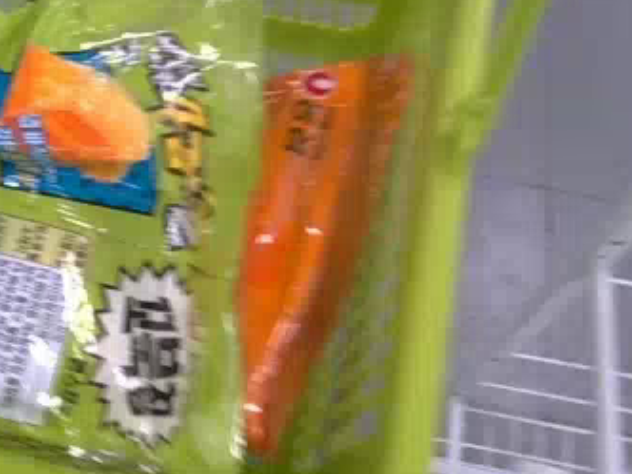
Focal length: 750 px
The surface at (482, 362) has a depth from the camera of sixty-two centimetres.
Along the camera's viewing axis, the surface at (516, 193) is one hundred thirty-three centimetres out.
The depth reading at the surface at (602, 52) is one hundred fifty-one centimetres.
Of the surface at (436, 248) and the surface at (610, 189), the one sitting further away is the surface at (610, 189).
